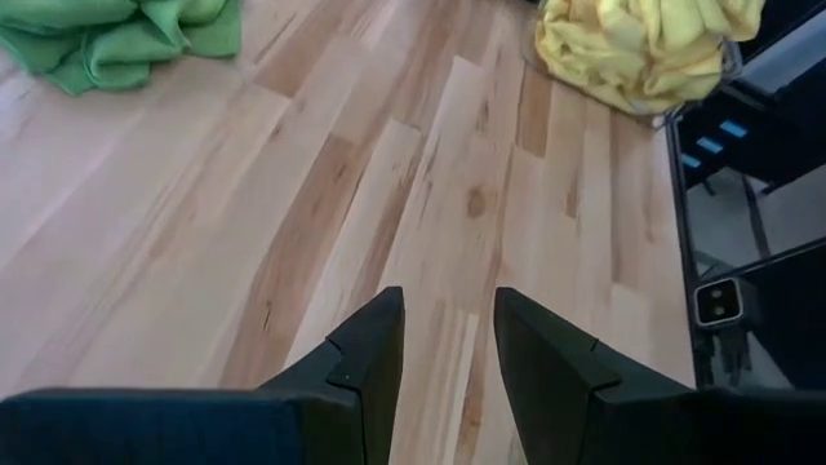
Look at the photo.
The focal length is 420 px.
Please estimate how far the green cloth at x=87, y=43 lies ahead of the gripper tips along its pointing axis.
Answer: Approx. 0.265 m.
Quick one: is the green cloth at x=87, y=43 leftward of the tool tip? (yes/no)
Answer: Yes.
